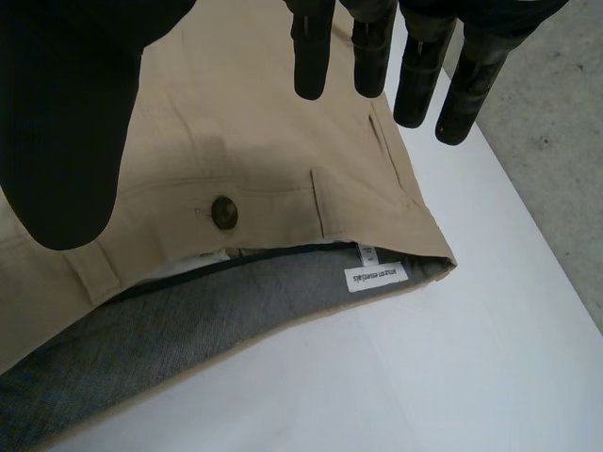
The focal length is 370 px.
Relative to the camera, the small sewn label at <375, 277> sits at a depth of 28.3 cm.
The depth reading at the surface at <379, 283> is 28.2 cm.
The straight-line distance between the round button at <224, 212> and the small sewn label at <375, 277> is 13.1 cm.
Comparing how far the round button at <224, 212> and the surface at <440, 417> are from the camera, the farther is the surface at <440, 417>.
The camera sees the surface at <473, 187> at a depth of 52.9 cm.
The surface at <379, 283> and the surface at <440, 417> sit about 10.6 cm from each other.
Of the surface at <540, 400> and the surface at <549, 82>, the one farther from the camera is the surface at <549, 82>.
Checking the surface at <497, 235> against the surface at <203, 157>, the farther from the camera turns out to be the surface at <497, 235>.
